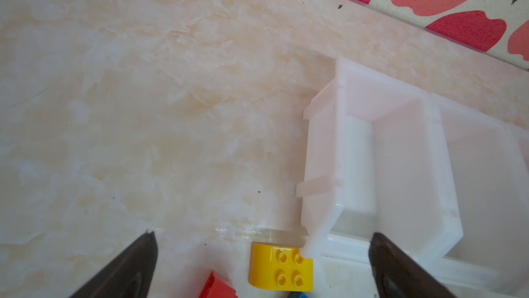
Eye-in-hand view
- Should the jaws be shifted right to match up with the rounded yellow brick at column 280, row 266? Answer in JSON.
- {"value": true}
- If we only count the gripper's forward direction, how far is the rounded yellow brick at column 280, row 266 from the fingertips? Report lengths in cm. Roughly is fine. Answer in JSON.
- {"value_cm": 6}
